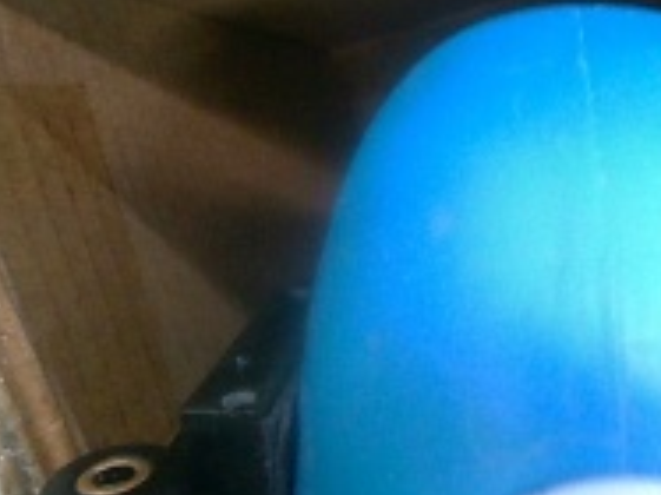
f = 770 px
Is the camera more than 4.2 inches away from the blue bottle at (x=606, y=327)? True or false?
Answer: false
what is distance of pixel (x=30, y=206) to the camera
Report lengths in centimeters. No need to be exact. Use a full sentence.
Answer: Seen from the camera, pixel (x=30, y=206) lies at a depth of 9 centimeters.
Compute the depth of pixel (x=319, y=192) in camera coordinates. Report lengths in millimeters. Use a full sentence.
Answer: In this image, the depth of pixel (x=319, y=192) is roughly 176 millimeters.
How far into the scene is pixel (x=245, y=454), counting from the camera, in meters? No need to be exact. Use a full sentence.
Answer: The distance from the camera to pixel (x=245, y=454) is 0.07 meters.
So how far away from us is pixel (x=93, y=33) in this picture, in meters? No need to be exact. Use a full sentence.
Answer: The camera sees pixel (x=93, y=33) at a depth of 0.10 meters.
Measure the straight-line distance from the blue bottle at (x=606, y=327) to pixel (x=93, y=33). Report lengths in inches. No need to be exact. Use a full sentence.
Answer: A string stretched from the blue bottle at (x=606, y=327) to pixel (x=93, y=33) would measure 3 inches.
